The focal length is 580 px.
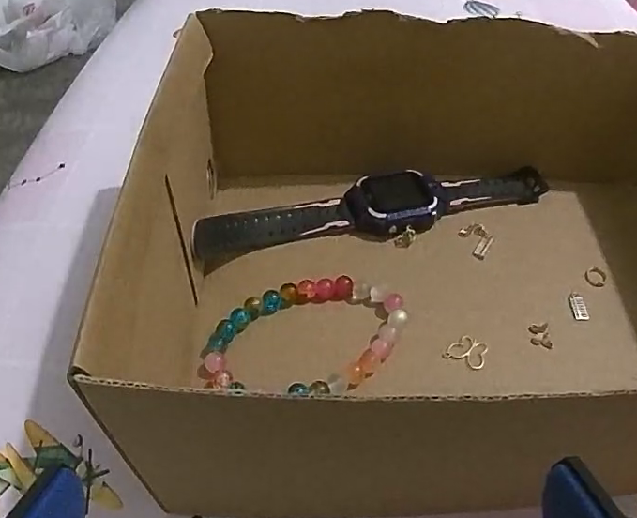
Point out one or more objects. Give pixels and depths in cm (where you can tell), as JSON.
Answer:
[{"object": "open cardboard box", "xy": [405, 454], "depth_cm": 16.2}, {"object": "multicoloured bead bracelet", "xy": [302, 332]}, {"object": "dark smartwatch", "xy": [368, 210], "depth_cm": 31.4}]

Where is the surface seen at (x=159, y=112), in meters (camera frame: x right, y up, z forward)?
(-0.062, 0.058, 0.215)

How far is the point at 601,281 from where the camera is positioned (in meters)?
0.298

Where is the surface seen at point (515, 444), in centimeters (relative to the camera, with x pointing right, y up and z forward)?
(5.9, -5.4, 15.7)

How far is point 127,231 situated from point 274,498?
0.349 feet

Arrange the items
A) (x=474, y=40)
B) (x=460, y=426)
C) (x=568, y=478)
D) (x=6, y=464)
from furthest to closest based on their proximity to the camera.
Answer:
1. (x=474, y=40)
2. (x=6, y=464)
3. (x=460, y=426)
4. (x=568, y=478)

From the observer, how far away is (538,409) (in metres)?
0.139

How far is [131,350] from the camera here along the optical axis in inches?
6.88

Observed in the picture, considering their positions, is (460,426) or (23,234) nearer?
(460,426)

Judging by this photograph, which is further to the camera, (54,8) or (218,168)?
(54,8)

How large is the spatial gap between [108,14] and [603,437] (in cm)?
175.1

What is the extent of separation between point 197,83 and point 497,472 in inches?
8.80

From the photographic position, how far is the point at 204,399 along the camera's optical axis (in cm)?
13.6

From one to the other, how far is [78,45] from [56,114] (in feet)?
4.072

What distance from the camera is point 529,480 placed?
0.606 feet

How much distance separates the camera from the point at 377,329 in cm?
27.6

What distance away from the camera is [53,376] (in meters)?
0.257

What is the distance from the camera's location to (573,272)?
30.3 cm
